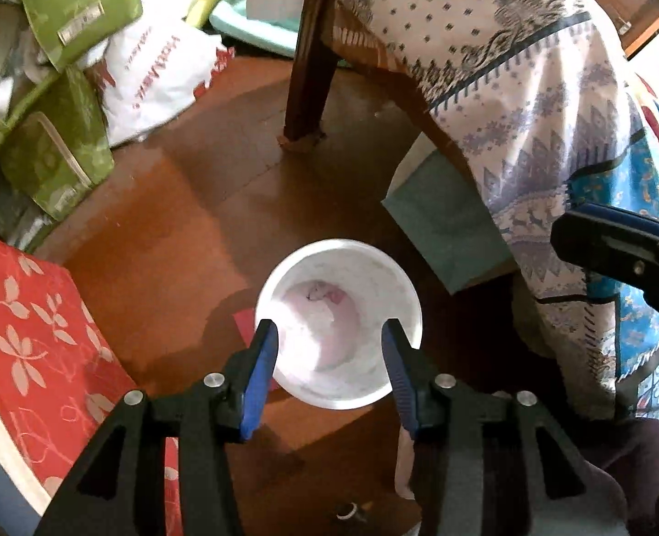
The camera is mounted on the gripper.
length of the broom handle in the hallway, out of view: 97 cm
**What's the z-distance of the brown wooden floor at (202, 198) from the camera? No need to be exact. Don't use digits.**
four hundred seventy-four millimetres

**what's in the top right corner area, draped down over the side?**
a patterned cloth

**What's the range from the camera to the round white plastic waste bin at (339, 323)? No need to be exact. Don't use digits.**
four hundred forty-eight millimetres

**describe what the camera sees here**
A gripper's two jaws are held over a round white container on a reddish-brown floor, with bags, a wooden leg and patterned fabrics around it.

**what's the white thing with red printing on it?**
It's a plastic bag.

**Of the two, the white patterned tablecloth at (513, 97) and the white printed plastic bag at (155, 79), which is closest to the camera?**
the white patterned tablecloth

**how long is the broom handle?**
The broom handle is 97 cm long.

